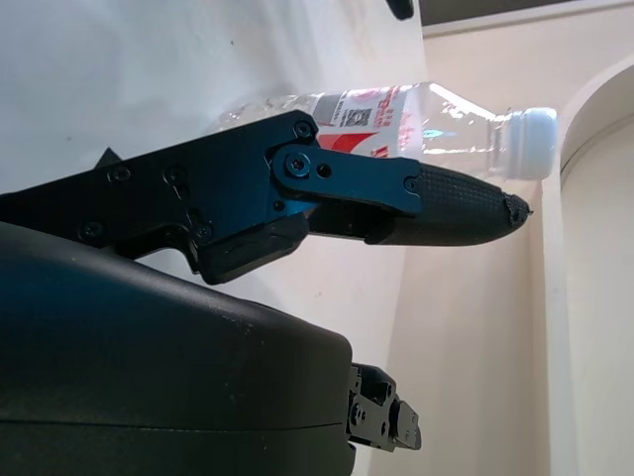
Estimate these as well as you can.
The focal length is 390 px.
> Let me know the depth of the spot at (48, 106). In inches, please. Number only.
5.2
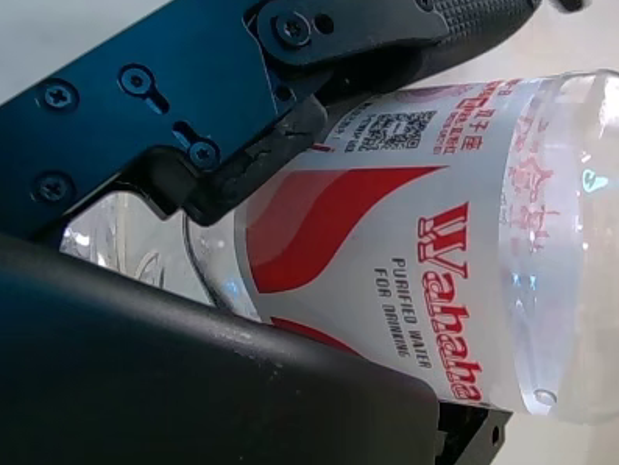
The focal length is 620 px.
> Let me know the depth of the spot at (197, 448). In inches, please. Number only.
2.5
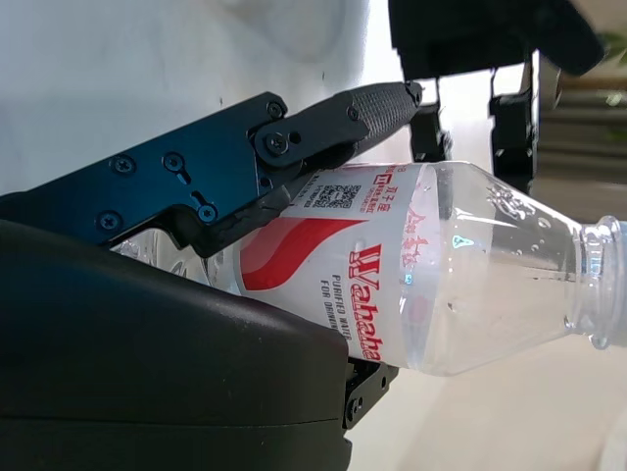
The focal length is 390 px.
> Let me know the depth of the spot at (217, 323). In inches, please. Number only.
2.5
